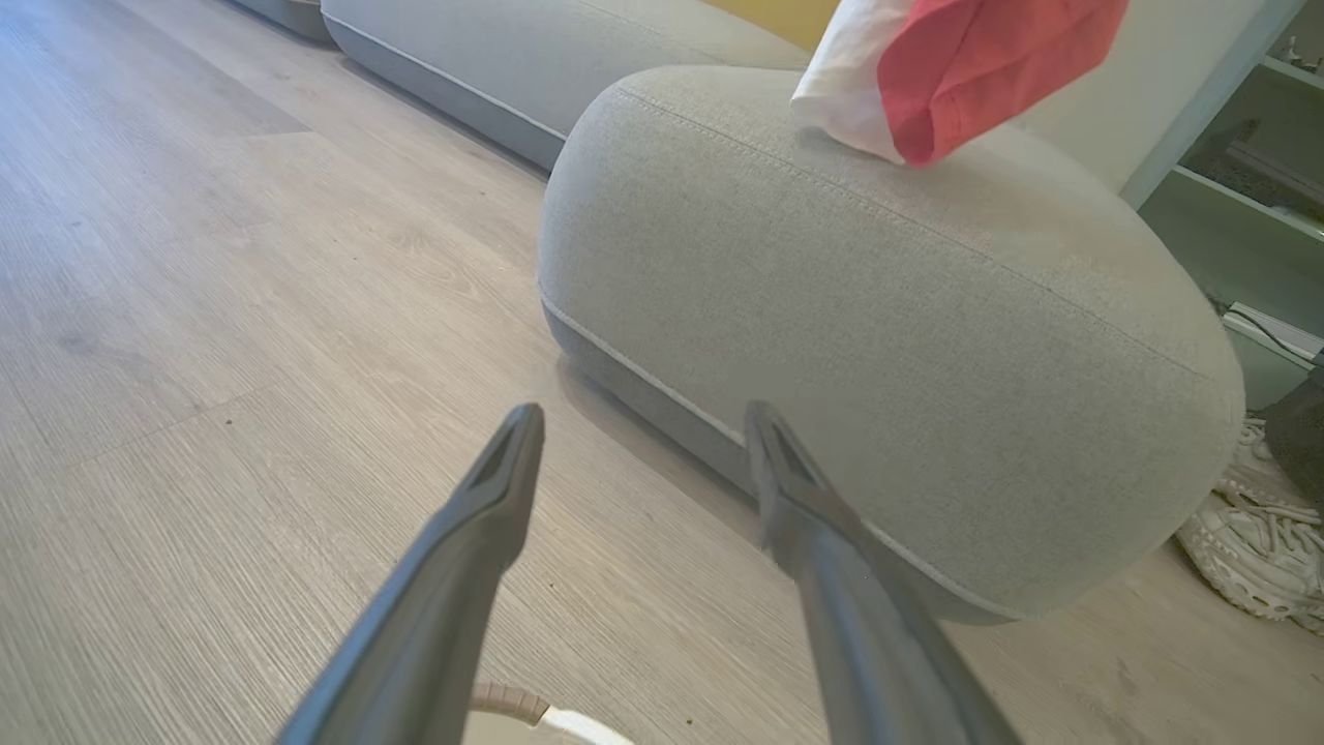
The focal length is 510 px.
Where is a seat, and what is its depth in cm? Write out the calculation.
Pixel: (879, 343)
Edges: (581, 116), (1194, 507)
Span in the image = √((1194 − 581)² + (507 − 116)²) = 727 px
Physical span ≈ 56.8 cm
Depth = focal length × physical span / span in the image = 510 × 56.8 / 727 = 39.8 cm
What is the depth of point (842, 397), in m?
0.392
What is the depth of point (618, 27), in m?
0.856
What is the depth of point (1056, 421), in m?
0.323
